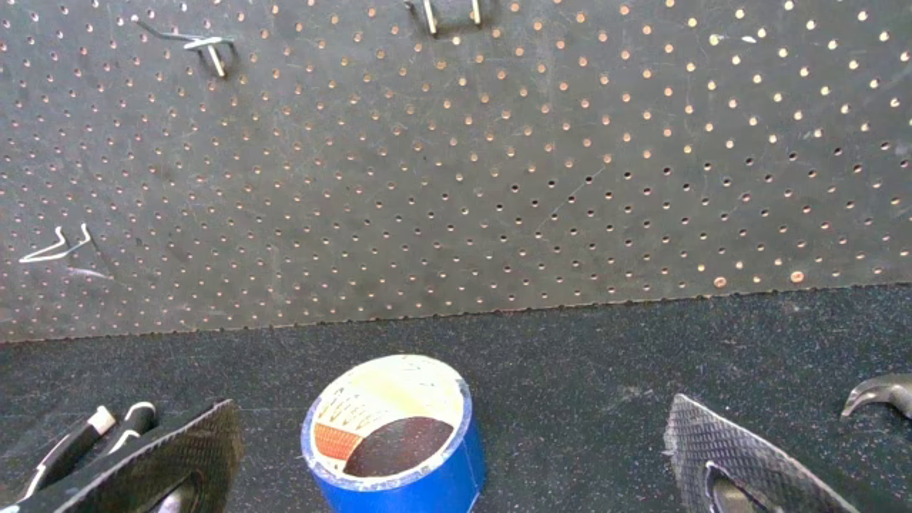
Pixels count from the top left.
[request] Is the tape roll at x=392, y=433 positioned less than 300 millimetres from the arm's fingertips? Write 1 for yes and 0 for no.
[reply] 1
